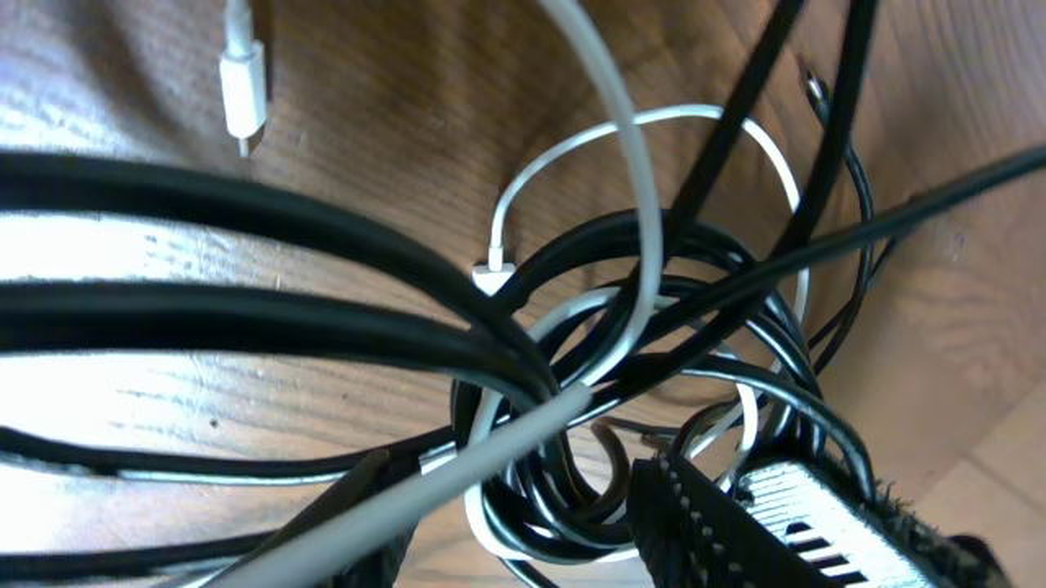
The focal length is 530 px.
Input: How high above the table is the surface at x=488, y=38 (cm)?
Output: Approximately 0.0 cm
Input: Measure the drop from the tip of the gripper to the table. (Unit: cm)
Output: Approximately 8.3 cm
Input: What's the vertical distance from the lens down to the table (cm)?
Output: Approximately 13.6 cm
